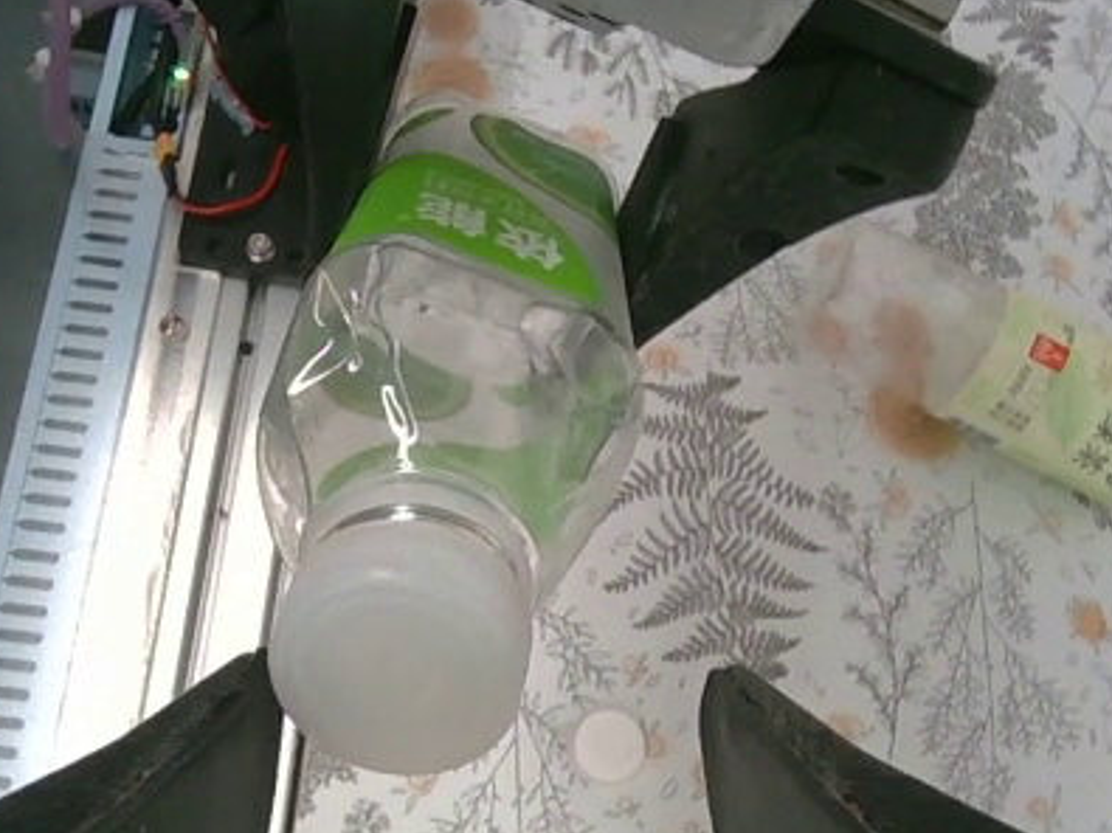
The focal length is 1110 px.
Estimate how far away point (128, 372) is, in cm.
46.3
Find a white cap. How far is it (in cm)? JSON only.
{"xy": [401, 626], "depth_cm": 13.3}
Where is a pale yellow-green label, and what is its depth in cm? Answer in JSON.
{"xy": [1071, 401], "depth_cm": 46.5}
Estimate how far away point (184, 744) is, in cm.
10.9
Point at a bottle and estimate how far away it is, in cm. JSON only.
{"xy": [451, 409], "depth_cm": 15.9}
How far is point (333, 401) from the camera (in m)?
0.16
